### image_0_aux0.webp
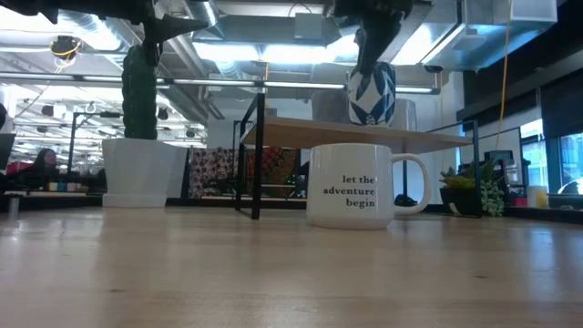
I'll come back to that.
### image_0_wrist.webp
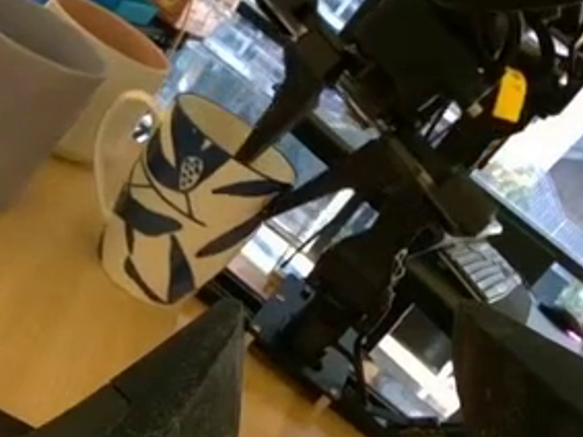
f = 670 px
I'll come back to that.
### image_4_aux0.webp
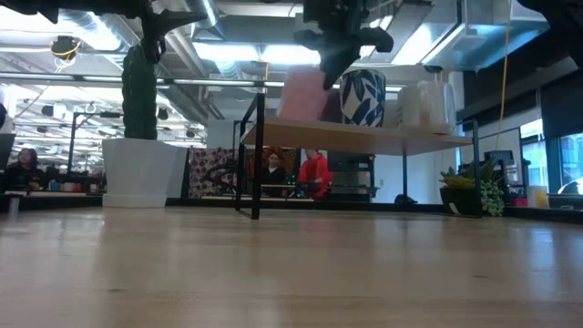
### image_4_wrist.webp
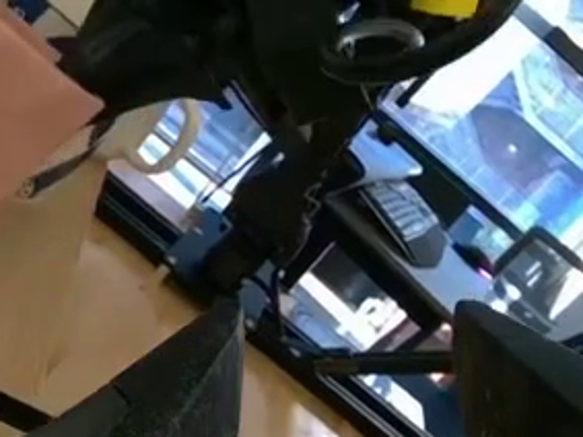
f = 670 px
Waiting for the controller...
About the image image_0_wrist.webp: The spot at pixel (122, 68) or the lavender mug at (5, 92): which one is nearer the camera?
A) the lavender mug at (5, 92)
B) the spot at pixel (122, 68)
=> A
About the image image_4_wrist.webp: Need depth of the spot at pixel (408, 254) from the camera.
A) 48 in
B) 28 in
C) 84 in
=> A
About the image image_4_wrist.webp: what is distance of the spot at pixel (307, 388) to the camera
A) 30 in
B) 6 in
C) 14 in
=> A
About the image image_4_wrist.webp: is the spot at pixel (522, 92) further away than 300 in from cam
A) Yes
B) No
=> B
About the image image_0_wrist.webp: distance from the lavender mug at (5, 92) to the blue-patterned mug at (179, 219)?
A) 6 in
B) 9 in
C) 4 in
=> C
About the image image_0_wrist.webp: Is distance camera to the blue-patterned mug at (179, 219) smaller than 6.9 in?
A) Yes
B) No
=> B
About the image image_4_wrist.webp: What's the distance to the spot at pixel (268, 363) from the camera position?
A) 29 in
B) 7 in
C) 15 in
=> A
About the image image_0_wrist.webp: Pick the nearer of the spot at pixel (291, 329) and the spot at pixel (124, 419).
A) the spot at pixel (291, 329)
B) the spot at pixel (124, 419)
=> B
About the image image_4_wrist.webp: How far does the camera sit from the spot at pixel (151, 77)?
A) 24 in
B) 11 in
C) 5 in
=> B
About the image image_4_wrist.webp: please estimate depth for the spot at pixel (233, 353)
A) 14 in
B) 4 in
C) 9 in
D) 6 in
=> B
